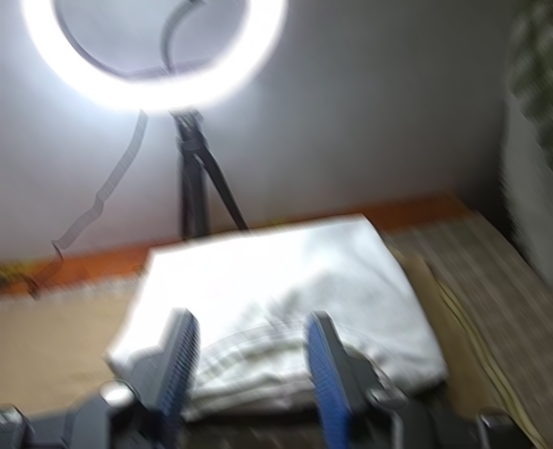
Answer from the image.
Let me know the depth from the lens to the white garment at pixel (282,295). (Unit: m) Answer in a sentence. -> The white garment at pixel (282,295) is at a depth of 0.308m.
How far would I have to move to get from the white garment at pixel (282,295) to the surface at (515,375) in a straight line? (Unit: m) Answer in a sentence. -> The distance of the white garment at pixel (282,295) from the surface at (515,375) is about 0.273m.
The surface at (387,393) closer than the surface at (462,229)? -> yep
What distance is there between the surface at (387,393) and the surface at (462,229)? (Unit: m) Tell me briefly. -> The surface at (387,393) and the surface at (462,229) are 0.515m apart.
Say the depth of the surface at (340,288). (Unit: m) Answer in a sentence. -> The distance between the lens and the surface at (340,288) is 0.310m.
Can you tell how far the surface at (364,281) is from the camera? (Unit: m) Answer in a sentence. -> The picture puts the surface at (364,281) at a depth of 0.315m.
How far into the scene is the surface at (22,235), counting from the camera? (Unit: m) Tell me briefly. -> The surface at (22,235) appears at a camera distance of 0.492m.
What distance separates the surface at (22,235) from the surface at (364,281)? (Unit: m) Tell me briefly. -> Straight-line distance, the surface at (22,235) to the surface at (364,281): 0.509m.
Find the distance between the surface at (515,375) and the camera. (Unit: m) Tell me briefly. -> The surface at (515,375) is at a depth of 0.317m.
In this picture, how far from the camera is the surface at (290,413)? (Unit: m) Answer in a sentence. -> The z-distance from the camera to the surface at (290,413) is 0.264m.
